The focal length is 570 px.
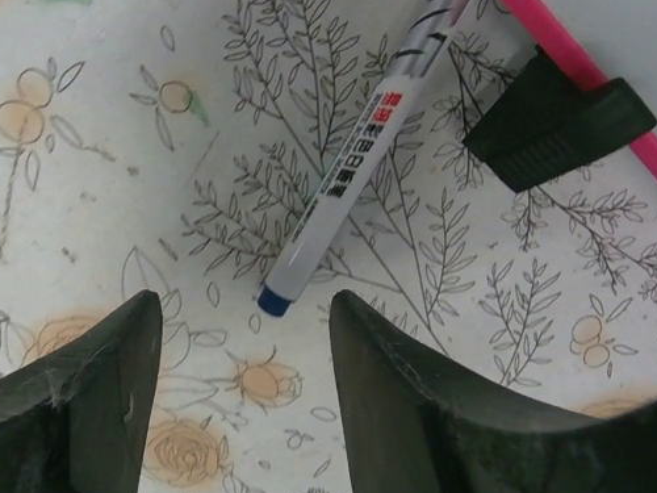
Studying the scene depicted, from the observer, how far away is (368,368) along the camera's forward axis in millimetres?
101

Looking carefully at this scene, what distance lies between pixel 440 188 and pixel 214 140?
0.064m

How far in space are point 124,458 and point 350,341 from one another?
49 millimetres

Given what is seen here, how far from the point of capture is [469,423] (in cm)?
6.5

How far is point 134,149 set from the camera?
0.146 metres

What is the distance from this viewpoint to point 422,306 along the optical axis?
17.6cm

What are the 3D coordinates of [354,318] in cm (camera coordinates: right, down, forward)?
(0.5, 1.5, 12.0)

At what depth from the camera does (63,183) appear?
146 millimetres

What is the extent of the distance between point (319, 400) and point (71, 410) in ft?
0.391

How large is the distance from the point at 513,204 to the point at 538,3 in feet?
0.200

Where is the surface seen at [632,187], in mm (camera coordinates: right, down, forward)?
(84, -17, 171)

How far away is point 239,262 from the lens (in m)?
0.162

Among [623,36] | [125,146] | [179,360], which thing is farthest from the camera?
[179,360]

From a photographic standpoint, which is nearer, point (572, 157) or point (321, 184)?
point (572, 157)

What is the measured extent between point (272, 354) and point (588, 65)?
0.112m

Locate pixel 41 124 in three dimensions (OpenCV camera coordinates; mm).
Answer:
(-76, -32, 140)

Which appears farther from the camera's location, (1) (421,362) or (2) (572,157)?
(2) (572,157)

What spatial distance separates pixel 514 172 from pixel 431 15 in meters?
0.041

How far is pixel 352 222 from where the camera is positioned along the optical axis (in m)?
0.162

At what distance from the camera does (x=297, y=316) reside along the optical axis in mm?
171

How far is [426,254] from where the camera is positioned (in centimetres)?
17.0

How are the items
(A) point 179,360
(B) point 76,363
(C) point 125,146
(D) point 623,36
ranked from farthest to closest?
(A) point 179,360 > (C) point 125,146 > (D) point 623,36 > (B) point 76,363

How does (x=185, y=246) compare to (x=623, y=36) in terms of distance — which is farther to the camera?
(x=185, y=246)
